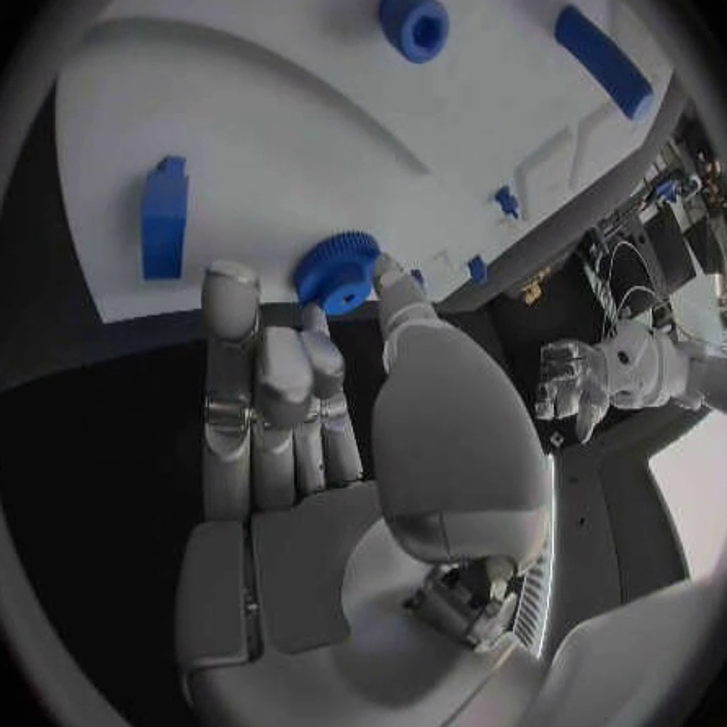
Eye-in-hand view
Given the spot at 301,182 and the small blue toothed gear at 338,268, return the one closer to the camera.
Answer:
the spot at 301,182
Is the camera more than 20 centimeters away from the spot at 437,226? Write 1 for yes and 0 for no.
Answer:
0
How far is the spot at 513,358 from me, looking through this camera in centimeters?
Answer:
approx. 230.7 centimeters
